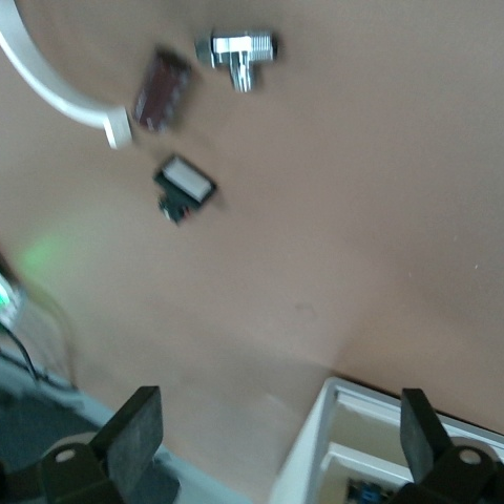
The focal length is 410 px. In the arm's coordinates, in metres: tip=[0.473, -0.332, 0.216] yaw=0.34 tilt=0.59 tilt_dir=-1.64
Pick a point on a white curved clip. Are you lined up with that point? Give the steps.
White curved clip: at (87, 114)
Where the gripper would land: (363, 175)
Offset right in the picture: about -0.239 m
Offset up in the picture: about 0.043 m
Picture right, in the arm's axes = (cos(yaw), sin(yaw)) = (cos(0.34), sin(0.34)) = (0.943, 0.333)
Picture up, in the arm's axes = (-sin(yaw), cos(yaw)) = (-0.333, 0.943)
Move = offset right * picture right + offset up * picture up = -0.239 * (0.943, 0.333) + 0.043 * (-0.333, 0.943) = (-0.240, -0.039) m
New position = tip + move = (0.473, -0.332) + (-0.240, -0.039) = (0.233, -0.371) m
Length of the move = sqrt((-0.240)^2 + (-0.039)^2) = 0.243 m
Lined up (within 0.02 m)? 0.243 >= 0.02, so no
